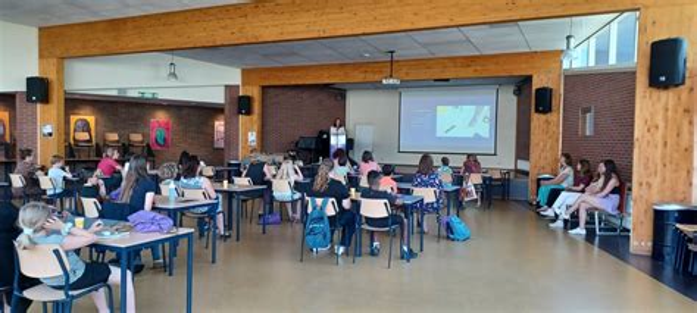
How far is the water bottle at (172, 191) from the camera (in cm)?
555.1
